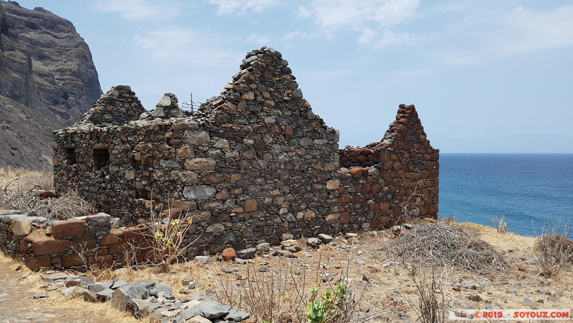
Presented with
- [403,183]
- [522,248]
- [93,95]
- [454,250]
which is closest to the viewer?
[454,250]

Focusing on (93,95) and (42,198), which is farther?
(93,95)

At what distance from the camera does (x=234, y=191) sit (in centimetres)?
765

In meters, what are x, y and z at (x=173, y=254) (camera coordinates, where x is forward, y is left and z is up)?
(6.47, 1.94, -1.60)

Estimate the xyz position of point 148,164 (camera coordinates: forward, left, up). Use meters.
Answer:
(7.86, 2.88, -0.06)

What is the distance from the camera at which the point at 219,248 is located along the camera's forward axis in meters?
7.53

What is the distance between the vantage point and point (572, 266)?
24.4ft

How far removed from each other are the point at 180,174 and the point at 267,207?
2038mm

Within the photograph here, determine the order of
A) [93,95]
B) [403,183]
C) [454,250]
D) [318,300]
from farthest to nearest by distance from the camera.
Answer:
[93,95], [403,183], [454,250], [318,300]

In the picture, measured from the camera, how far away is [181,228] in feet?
23.1

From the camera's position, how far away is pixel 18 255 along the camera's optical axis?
6.19 m

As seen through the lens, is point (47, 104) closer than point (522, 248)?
No

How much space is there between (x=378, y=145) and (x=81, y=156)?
26.6 feet

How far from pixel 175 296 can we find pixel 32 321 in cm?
164

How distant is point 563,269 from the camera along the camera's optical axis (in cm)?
732

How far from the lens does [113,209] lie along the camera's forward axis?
29.4ft

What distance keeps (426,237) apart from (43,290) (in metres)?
6.89

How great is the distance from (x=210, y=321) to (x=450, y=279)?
15.2 feet

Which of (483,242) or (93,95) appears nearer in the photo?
(483,242)

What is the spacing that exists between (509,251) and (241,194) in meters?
6.34

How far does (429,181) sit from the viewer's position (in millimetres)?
11656

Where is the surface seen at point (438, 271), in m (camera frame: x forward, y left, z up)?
(6.38, -2.57, -1.86)

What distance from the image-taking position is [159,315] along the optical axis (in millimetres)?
4203
